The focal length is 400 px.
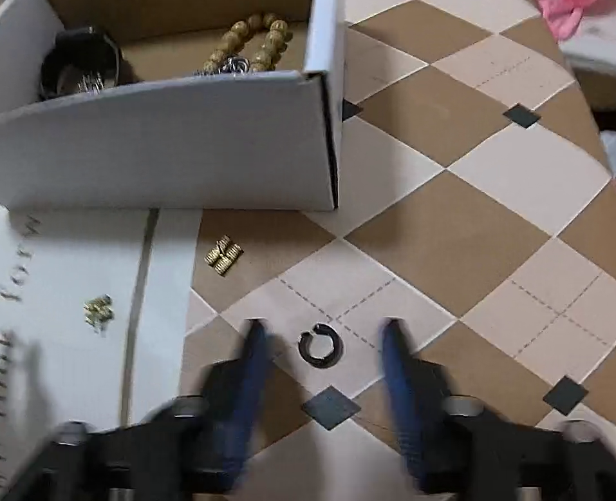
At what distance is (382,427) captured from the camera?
119mm

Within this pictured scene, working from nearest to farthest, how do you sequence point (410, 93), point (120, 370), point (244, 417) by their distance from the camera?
1. point (244, 417)
2. point (120, 370)
3. point (410, 93)

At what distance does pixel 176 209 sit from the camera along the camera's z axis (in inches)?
6.20

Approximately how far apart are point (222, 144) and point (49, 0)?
182 millimetres

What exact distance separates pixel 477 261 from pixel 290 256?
68 mm

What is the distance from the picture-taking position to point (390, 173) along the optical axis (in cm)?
15.2

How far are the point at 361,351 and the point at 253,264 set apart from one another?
0.05 m

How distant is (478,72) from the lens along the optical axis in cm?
16.6

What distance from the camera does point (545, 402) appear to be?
0.11m

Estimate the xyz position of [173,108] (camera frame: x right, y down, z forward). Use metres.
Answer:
(-0.036, -0.037, 0.095)

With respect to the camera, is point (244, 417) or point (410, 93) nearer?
point (244, 417)

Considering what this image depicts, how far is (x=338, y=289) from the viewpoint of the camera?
0.453ft

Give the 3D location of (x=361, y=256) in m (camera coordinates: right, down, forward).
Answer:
(0.019, 0.002, 0.141)

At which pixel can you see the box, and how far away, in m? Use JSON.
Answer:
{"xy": [172, 138], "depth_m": 0.109}

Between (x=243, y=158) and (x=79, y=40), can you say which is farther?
(x=79, y=40)

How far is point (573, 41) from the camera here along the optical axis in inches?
19.01

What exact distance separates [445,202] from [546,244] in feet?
0.14

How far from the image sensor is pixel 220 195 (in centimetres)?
14.2
